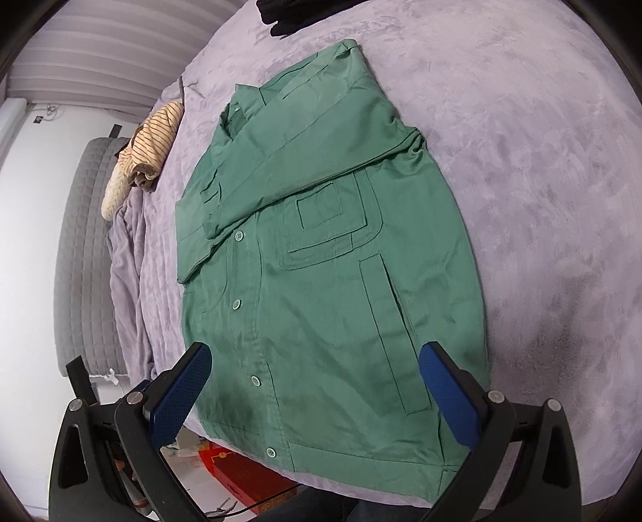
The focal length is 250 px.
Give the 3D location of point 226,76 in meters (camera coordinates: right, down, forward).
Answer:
(-0.250, -0.558, 0.501)

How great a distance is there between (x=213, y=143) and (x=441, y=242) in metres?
0.463

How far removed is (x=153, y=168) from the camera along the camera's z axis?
748mm

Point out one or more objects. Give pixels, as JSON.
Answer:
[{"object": "grey headboard", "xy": [80, 257]}]

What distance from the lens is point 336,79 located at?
0.836ft

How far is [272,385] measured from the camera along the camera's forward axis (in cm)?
27.6

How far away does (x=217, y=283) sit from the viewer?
0.388 m

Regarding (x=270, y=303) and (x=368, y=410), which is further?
(x=270, y=303)

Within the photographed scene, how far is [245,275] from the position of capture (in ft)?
1.080

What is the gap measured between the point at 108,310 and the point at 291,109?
1402mm

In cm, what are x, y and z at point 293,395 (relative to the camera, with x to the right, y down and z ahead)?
(-2.4, 13.6, 25.4)

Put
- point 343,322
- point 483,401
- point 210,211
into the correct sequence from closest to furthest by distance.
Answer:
point 483,401 → point 343,322 → point 210,211

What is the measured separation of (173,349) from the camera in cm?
53.0

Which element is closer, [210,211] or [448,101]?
[448,101]

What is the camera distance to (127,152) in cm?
80.7

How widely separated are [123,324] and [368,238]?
1011 millimetres

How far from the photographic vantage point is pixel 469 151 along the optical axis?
6.42 inches

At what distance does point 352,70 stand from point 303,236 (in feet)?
0.732
